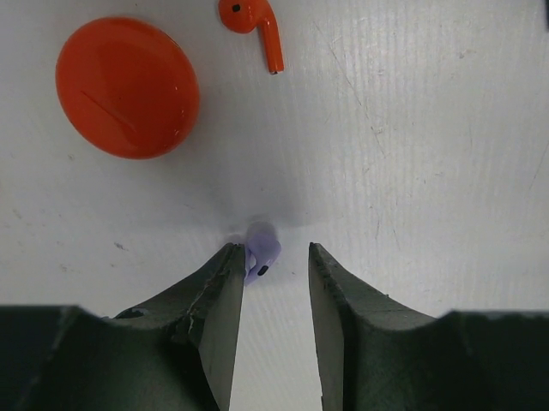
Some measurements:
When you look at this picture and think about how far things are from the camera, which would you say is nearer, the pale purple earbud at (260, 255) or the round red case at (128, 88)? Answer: The round red case
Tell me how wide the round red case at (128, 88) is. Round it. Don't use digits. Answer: Five centimetres
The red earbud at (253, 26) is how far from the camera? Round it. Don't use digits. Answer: Twelve centimetres
